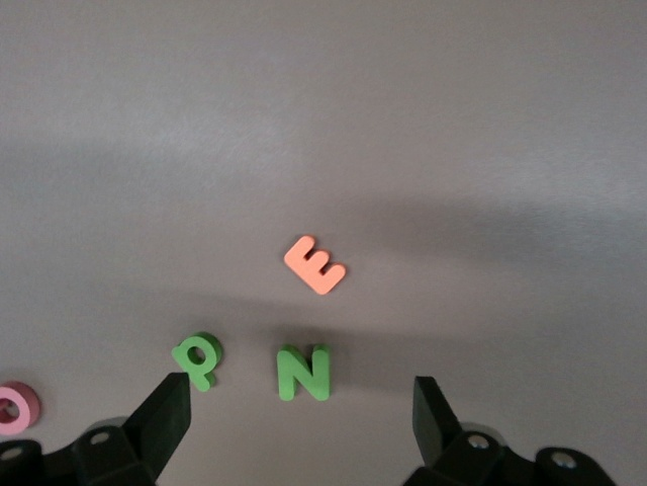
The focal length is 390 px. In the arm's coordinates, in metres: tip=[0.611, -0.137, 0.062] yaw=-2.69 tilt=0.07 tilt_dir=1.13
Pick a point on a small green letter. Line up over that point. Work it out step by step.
Small green letter: pixel (293, 367)
Going straight down, the gripper lands at: (315, 337)
Offset right in the image ~ -0.012 m
Offset up in the image ~ -0.014 m
Image right, in the arm's axes = (cos(yaw), sin(yaw)) = (cos(-2.69), sin(-2.69)) = (-0.900, -0.436)
Image up, in the arm's axes = (-sin(yaw), cos(yaw)) = (0.436, -0.900)
Move = offset right * image right + offset up * image up = -0.012 * (-0.900, -0.436) + (-0.014) * (0.436, -0.900) = (0.005, 0.018) m
New position = tip + move = (0.611, -0.137) + (0.005, 0.018) = (0.616, -0.119) m
Distance to move = sqrt(0.005**2 + 0.018**2) = 0.019 m
Lined up already (within 0.02 m)? 0.019 < 0.02, so yes
